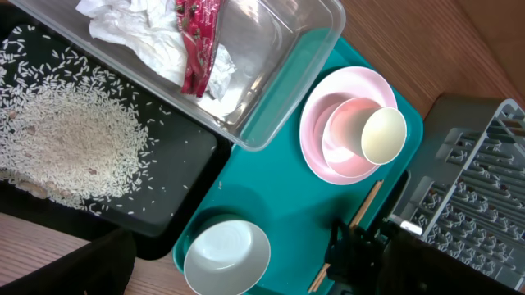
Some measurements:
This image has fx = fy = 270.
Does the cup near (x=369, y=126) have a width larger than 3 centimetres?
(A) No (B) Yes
B
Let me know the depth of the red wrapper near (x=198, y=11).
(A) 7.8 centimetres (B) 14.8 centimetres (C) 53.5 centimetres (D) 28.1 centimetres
D
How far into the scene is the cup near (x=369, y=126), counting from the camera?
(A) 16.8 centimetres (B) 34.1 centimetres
B
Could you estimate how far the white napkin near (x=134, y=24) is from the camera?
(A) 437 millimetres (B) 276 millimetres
B
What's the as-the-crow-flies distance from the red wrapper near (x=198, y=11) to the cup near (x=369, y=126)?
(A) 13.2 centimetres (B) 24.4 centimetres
B
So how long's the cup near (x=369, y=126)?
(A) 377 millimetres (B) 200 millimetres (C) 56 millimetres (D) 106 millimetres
D
